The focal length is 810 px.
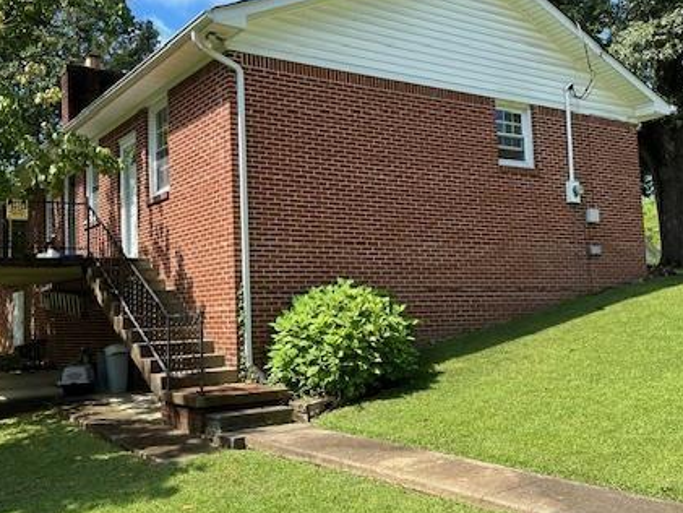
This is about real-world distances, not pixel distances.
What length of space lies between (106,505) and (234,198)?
4.93 metres

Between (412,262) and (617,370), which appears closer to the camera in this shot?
(617,370)

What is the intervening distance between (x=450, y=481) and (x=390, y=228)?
20.1 ft

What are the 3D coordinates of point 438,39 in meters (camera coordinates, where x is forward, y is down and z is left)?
(12.70, -3.36, -1.50)

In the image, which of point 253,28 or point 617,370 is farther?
point 253,28

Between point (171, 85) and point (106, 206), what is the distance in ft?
12.2

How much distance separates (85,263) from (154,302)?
1.73 metres

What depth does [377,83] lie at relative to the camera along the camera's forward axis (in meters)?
11.9

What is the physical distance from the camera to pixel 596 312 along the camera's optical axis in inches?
473

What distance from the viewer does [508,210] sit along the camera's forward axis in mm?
13265

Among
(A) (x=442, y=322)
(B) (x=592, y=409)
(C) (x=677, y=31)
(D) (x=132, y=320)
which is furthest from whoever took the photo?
(C) (x=677, y=31)

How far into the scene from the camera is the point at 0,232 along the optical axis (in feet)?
59.9

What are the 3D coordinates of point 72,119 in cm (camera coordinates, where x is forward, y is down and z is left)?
(1512, -262, 514)

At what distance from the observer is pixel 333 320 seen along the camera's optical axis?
940cm

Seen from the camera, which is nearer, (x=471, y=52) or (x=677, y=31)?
(x=471, y=52)

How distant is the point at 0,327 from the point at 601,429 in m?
22.0

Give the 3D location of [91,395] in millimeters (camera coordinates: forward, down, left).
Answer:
(13178, 2295, 4129)

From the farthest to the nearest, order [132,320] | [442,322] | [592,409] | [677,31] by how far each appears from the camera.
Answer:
[677,31], [442,322], [132,320], [592,409]

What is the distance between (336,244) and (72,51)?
20.2 metres

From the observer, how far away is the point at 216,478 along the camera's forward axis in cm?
681

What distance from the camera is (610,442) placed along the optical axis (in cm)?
683

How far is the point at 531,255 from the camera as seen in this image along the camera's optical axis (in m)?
13.5

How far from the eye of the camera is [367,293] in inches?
390
